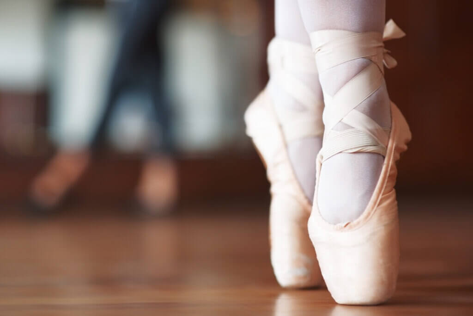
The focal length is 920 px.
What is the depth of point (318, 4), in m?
0.864
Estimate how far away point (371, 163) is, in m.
0.838
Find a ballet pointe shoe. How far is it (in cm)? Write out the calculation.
Pixel: (376, 228)
Endpoints: (357, 34), (362, 304)
Span in pixels = sqrt((362 - 357)^2 + (304 - 34)^2) = 270 px
Actual span: about 24.6 cm
Depth = focal length * actual span / span in pixels = 920 * 24.6 / 270 = 83.8 cm
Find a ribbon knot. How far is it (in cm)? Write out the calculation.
Pixel: (388, 36)
Endpoints: (388, 68), (392, 19)
Span in pixels = sqrt((392 - 388)^2 + (68 - 19)^2) = 49 px
Actual span: about 5.0 cm
Depth = focal length * actual span / span in pixels = 920 * 5.0 / 49 = 93.9 cm
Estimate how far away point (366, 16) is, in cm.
85.3
